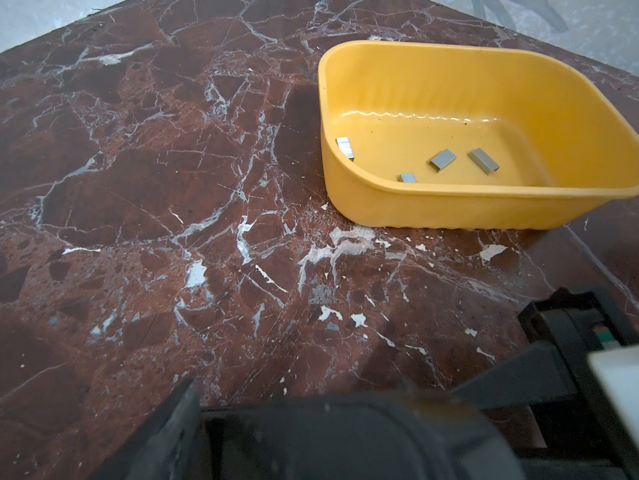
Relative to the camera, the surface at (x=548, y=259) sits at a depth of 9.7 in.
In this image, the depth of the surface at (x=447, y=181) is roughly 10.5 in.
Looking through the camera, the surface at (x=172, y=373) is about 6.4 in away.
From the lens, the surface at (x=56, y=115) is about 9.8 in away.
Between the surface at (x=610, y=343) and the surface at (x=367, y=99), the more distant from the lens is the surface at (x=367, y=99).
